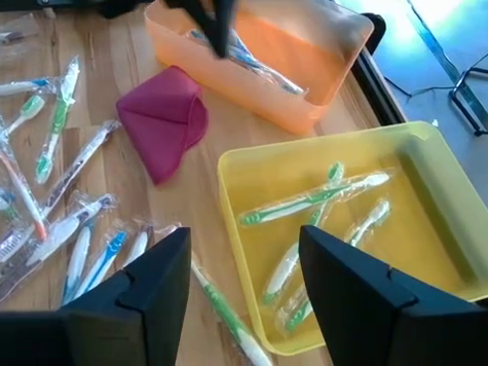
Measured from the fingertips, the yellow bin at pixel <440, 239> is 14.0 inches away.
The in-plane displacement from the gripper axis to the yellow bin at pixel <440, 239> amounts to 9.3 inches to the right and 5.3 inches down.
